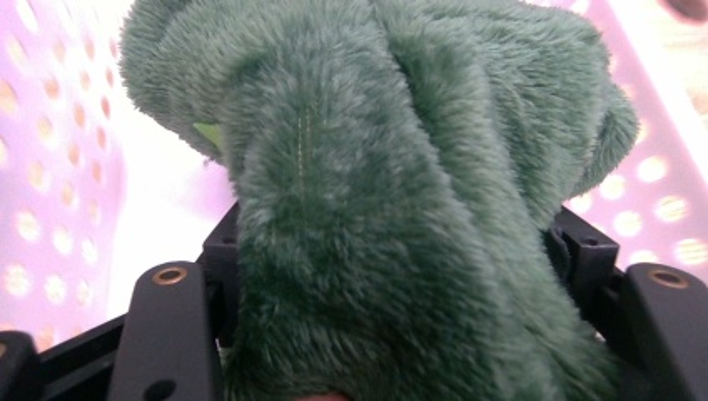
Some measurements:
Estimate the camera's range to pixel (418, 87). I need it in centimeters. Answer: approx. 6.9 centimeters
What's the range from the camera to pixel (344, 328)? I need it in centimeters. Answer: approx. 6.6 centimeters
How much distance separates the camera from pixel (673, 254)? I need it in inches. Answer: approx. 4.8 inches
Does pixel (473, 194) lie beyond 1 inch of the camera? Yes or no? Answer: yes
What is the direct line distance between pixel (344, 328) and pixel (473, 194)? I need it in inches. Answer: approx. 1.3 inches
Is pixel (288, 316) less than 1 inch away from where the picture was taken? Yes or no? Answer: no
